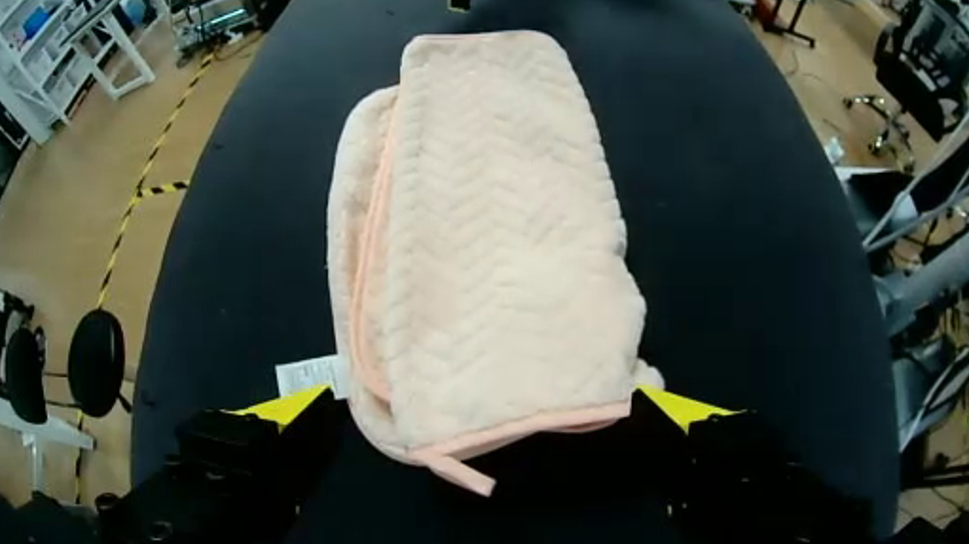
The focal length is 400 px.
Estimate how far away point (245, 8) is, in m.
1.630
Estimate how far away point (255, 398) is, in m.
0.237
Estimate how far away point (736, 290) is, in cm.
24.7
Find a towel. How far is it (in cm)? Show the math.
Location: (492, 228)
Endpoints: (330, 297), (624, 222)
Size in pixels = √((624 - 330)² + (297 - 222)²) = 303 px
Physical size ≈ 19.7 cm
Depth = focal length × physical size / size in pixels = 400 × 19.7 / 303 = 26.0 cm
